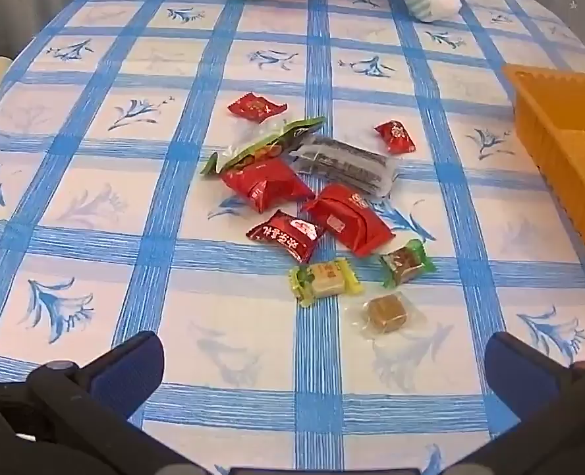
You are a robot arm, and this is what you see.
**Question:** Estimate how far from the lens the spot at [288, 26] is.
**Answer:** Around 0.581 m.

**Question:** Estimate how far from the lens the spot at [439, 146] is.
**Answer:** Around 0.448 m.

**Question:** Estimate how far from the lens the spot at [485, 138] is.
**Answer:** Around 0.465 m.

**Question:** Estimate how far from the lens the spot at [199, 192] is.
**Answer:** Around 0.387 m.

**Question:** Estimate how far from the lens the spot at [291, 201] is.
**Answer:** Around 0.385 m.

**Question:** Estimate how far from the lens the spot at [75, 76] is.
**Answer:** Around 0.481 m.

